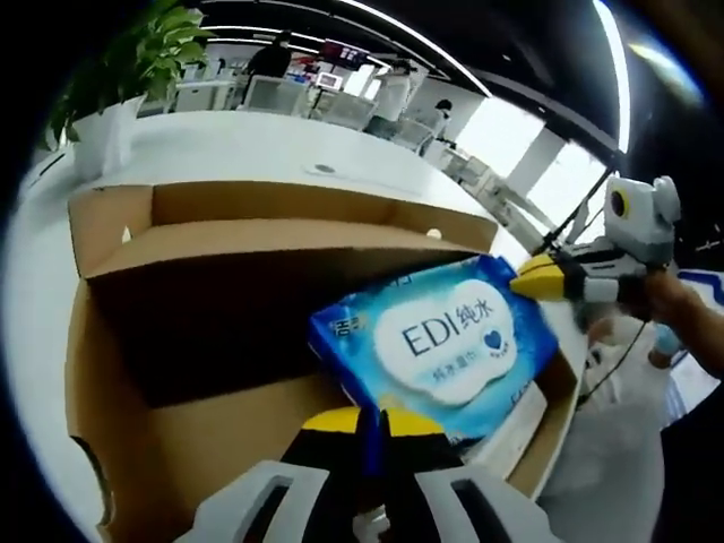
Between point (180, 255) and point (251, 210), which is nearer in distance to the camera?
point (180, 255)

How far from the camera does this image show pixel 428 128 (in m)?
2.400

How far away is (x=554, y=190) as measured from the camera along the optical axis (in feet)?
9.997

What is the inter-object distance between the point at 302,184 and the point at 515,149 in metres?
4.988

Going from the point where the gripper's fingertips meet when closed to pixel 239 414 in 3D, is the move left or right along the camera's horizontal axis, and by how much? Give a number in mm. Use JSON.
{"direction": "left", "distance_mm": 81}

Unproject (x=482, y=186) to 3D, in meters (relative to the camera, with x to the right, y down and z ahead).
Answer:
(2.029, -2.080, 3.839)

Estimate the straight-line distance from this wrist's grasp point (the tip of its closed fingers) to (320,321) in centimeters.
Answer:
4.6

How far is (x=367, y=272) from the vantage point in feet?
0.459

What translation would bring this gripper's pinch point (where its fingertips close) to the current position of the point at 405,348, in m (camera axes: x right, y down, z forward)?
(0.020, -0.021, 0.008)

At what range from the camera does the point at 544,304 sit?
1.564ft

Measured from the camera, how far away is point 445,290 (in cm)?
16.3

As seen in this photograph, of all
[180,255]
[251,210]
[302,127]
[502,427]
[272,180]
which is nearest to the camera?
[180,255]

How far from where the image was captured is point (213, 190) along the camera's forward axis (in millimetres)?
172

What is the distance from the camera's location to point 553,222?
322.4cm

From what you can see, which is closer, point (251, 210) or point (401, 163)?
point (251, 210)

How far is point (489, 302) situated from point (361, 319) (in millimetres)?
98

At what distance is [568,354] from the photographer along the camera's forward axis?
0.383 m

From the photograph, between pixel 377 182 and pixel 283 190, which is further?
pixel 377 182

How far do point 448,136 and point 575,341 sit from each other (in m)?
5.368

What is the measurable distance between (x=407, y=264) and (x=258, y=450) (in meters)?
0.152

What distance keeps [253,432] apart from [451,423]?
0.116m

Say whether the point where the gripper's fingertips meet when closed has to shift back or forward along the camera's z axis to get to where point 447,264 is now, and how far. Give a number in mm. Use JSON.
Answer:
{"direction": "forward", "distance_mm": 53}

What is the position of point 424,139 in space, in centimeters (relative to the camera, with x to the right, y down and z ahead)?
(64.0, -200.8, 254.1)

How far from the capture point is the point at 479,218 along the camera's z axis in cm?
23.0

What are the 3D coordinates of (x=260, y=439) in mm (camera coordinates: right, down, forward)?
(-69, 86, 113)

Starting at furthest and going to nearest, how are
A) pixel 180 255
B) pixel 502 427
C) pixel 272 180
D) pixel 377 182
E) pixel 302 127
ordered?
pixel 302 127 → pixel 377 182 → pixel 272 180 → pixel 502 427 → pixel 180 255

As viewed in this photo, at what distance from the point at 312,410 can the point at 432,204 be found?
20.63 inches
